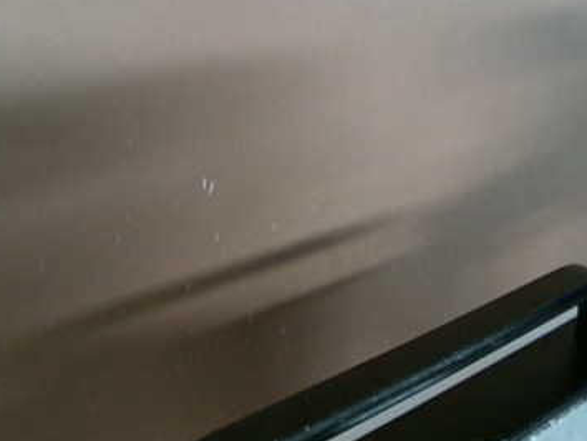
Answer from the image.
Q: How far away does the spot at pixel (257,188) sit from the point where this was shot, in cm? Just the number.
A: 31
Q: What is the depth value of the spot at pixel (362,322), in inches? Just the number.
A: 15
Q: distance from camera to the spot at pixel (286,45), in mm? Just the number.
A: 299
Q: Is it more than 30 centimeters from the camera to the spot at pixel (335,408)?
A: no
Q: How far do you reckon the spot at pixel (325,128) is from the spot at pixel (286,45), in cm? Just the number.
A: 5
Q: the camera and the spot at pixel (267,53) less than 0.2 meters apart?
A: no
